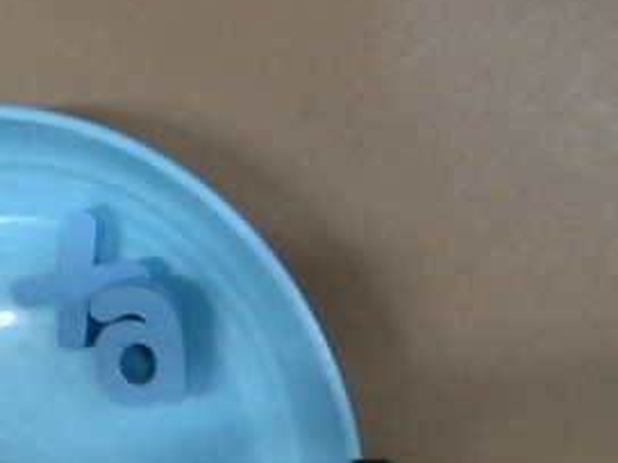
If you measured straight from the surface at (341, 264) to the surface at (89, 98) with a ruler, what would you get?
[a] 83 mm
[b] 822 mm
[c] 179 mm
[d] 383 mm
a
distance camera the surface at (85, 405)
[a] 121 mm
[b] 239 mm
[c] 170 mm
b
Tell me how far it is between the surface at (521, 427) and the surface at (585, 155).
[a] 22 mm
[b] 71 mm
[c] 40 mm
b
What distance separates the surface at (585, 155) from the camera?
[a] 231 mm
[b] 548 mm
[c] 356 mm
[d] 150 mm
a
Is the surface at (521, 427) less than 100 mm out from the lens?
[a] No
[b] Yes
a
